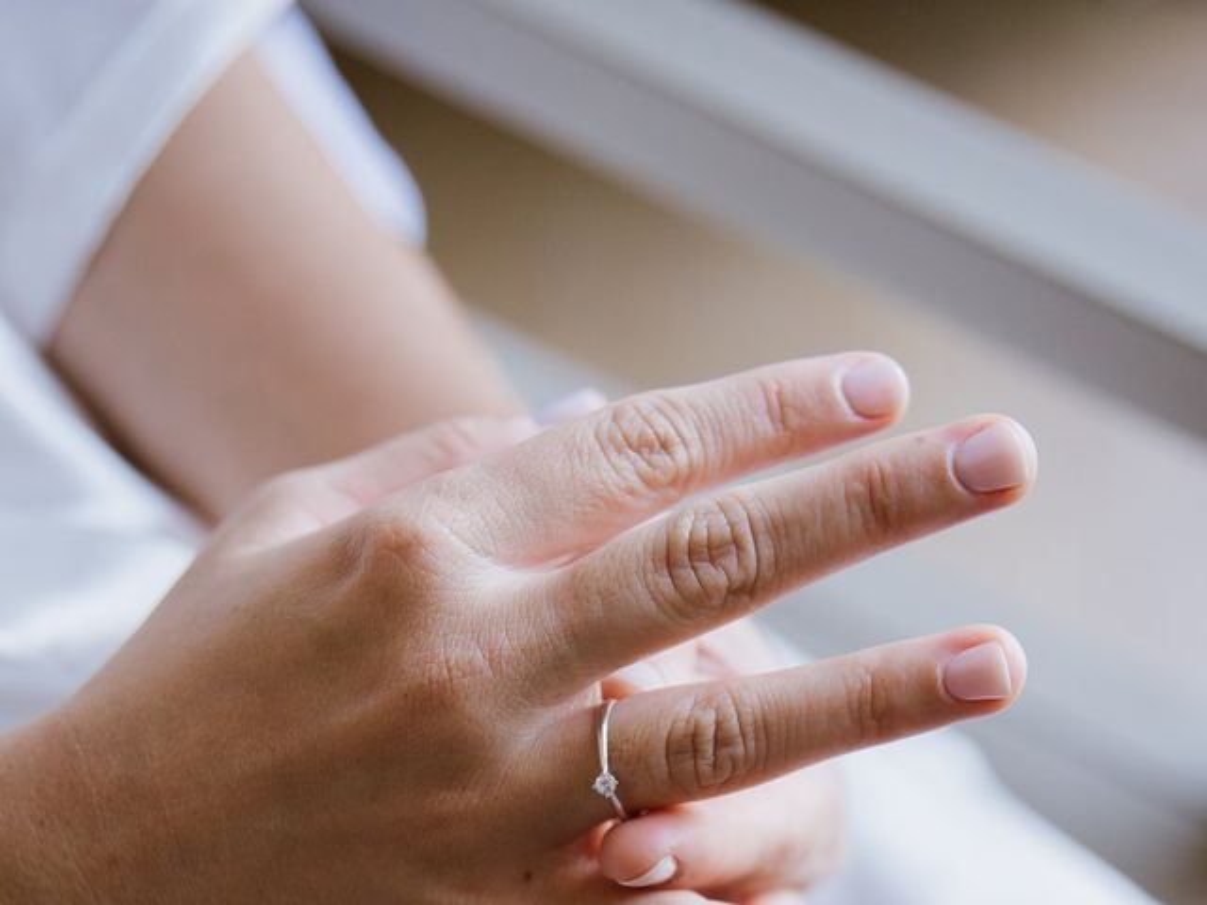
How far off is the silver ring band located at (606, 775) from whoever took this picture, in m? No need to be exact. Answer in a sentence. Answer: The depth at the silver ring band located at (606, 775) is 0.39 m.
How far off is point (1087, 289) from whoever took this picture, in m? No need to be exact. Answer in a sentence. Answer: The depth at point (1087, 289) is 0.53 m.
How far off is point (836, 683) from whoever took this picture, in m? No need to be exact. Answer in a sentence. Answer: The depth at point (836, 683) is 0.39 m.
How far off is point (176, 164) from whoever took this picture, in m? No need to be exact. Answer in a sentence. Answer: The depth at point (176, 164) is 0.52 m.
